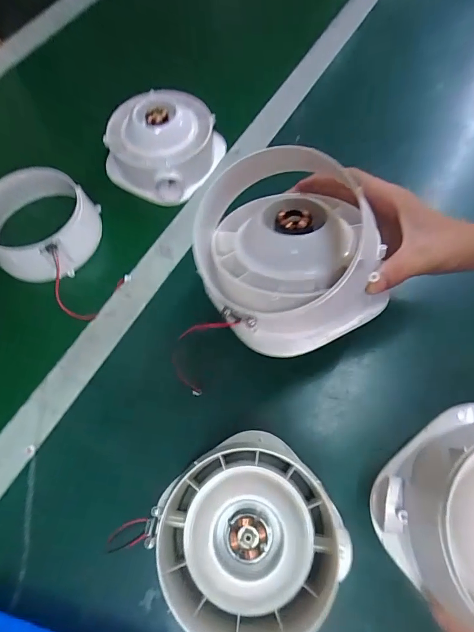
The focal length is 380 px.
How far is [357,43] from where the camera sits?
631 millimetres

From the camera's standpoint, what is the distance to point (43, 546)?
32.7 centimetres

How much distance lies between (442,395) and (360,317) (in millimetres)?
186

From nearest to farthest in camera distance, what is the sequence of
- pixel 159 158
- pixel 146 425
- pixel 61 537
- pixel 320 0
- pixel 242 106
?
1. pixel 61 537
2. pixel 146 425
3. pixel 159 158
4. pixel 320 0
5. pixel 242 106

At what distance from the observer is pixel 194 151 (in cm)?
44.8

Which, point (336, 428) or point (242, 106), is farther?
point (242, 106)

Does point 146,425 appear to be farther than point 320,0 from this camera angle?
No

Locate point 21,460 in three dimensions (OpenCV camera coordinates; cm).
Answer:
(-19.8, 13.2, 35.3)

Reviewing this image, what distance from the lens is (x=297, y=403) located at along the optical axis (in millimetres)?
417

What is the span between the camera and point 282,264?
275mm

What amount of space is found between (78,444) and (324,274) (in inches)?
11.09

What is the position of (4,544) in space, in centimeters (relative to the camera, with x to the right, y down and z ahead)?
(-19.6, 19.2, 32.4)

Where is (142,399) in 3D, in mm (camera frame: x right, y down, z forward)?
(-96, 85, 392)

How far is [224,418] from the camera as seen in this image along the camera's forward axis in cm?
39.9

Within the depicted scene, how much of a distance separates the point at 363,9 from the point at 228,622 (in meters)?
0.81

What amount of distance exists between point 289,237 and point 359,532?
0.942 ft

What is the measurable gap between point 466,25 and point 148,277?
0.76 metres

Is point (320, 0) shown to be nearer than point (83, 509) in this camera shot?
No

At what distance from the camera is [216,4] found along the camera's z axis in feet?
2.87

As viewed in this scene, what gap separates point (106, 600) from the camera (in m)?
0.31

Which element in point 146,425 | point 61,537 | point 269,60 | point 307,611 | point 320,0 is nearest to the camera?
point 307,611

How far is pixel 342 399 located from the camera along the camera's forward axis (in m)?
0.42

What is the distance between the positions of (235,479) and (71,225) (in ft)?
1.01
